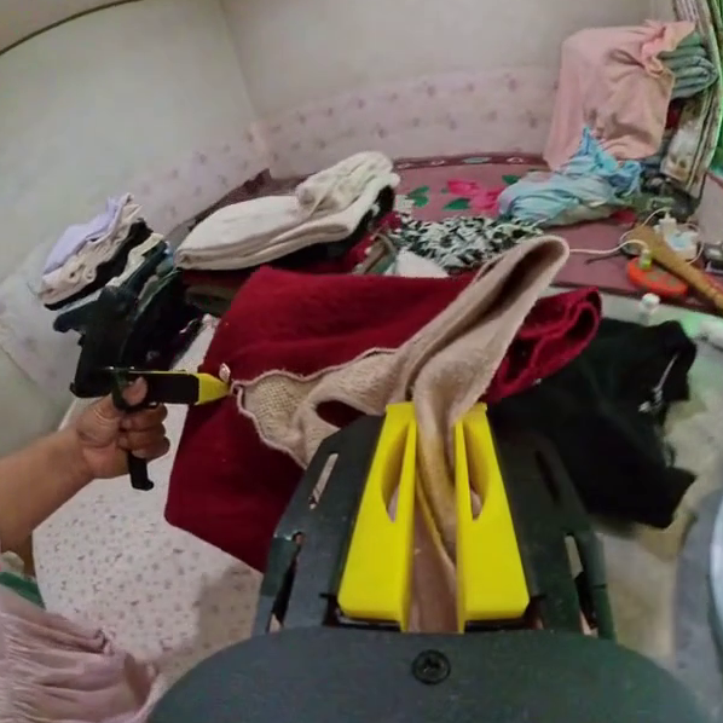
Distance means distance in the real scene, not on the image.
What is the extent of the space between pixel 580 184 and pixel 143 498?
1630 millimetres

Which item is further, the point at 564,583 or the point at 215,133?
the point at 215,133

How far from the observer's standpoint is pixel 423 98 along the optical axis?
1886mm

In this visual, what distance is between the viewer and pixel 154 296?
763 mm

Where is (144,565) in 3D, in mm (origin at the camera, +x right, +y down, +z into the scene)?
(-379, 316, 446)

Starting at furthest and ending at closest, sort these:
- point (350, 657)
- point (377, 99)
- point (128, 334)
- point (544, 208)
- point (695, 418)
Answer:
point (377, 99)
point (544, 208)
point (128, 334)
point (695, 418)
point (350, 657)

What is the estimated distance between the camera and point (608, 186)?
98.9 centimetres

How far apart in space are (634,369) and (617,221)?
40.18 inches

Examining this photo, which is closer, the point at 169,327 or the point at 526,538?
the point at 526,538

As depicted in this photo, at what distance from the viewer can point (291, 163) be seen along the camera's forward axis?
256.3 cm

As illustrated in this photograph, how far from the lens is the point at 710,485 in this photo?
0.24m

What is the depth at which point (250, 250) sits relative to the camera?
1.516 ft

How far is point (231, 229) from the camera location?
479mm

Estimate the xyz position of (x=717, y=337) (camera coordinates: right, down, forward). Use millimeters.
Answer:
(591, -65, 370)

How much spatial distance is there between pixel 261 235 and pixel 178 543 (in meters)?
0.48

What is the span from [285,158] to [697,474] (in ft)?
10.11

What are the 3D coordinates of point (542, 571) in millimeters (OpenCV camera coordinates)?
(36, 42, 54)

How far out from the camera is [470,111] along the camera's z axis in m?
1.83

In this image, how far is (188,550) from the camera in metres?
0.45

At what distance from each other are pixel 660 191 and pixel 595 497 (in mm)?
1499

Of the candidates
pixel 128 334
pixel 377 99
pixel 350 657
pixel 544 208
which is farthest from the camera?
pixel 377 99

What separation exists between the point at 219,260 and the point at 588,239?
1086 millimetres

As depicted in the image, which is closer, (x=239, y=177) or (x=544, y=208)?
(x=544, y=208)
